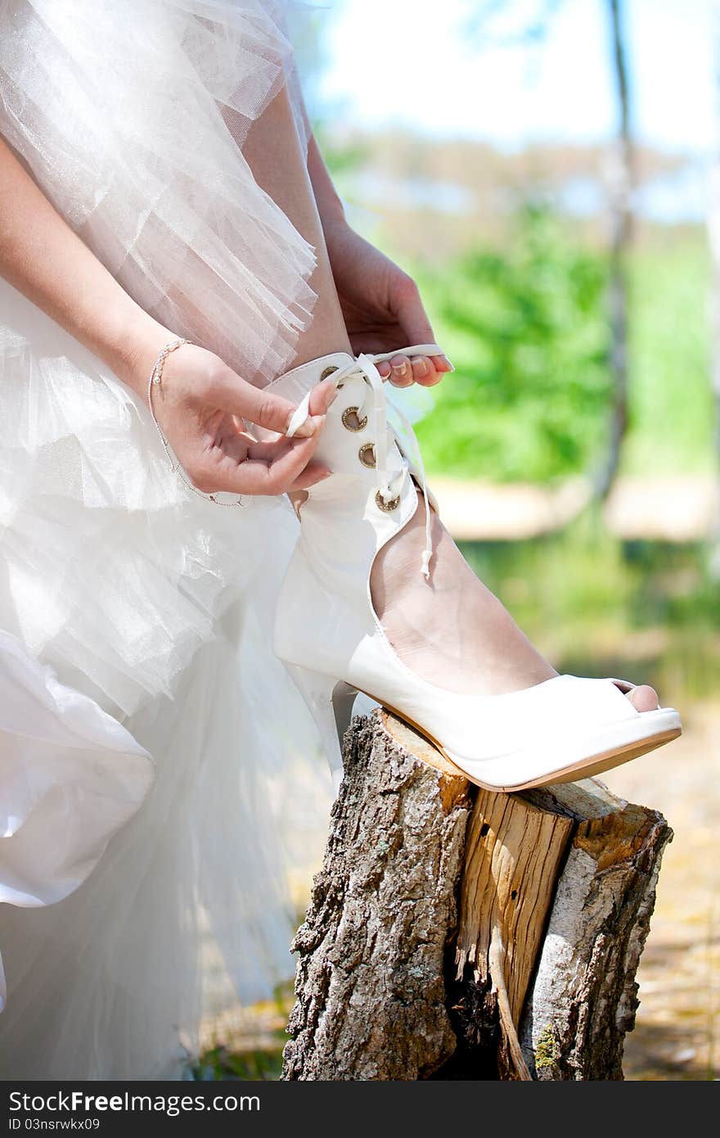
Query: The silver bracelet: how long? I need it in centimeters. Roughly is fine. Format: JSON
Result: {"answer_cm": 8}
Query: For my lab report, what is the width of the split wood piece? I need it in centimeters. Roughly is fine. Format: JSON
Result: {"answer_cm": 20}
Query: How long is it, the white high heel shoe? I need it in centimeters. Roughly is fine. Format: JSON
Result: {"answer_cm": 28}
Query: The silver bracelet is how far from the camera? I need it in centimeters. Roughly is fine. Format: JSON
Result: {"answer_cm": 92}
